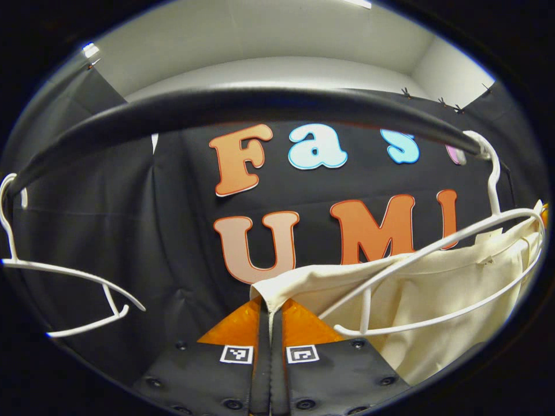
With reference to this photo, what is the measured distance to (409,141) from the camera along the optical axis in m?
0.647

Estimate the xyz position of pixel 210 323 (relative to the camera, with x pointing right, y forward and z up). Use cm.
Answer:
(-30.3, 65.1, -60.8)

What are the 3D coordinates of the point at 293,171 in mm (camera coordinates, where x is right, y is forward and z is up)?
(64, 693, 160)

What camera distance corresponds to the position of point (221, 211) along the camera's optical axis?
69.7 cm

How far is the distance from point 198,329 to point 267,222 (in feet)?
2.090

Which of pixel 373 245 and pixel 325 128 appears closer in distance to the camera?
pixel 373 245

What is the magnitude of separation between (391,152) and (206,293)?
1.070 meters

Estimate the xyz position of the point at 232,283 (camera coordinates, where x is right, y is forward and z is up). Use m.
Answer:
(-0.178, 0.672, -0.345)

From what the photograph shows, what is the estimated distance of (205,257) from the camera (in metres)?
0.711

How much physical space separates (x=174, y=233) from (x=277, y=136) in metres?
0.640

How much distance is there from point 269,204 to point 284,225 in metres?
0.101

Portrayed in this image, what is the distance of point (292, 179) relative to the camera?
0.686 meters

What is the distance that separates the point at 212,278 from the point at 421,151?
3.738 ft

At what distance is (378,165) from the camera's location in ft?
2.172

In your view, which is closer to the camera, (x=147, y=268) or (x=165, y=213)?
(x=147, y=268)

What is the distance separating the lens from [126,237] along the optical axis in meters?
0.481

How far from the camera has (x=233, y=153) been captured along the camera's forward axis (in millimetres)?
730

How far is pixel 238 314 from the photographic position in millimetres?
102

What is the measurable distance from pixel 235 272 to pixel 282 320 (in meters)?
0.624

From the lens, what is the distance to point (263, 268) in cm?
65.1
